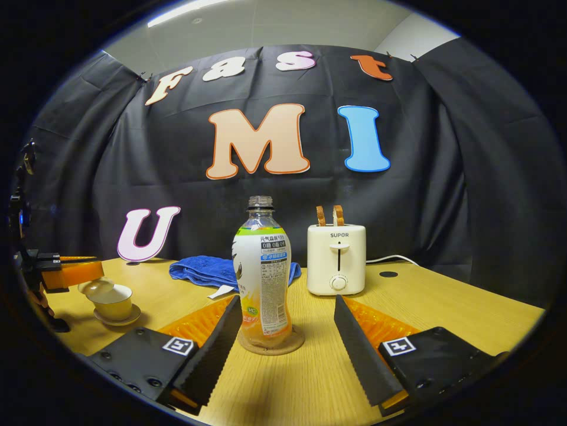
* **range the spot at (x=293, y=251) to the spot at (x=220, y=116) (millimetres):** 716
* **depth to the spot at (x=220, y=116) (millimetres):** 695
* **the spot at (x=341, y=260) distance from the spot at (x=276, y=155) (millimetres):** 519
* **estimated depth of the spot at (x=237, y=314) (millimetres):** 125
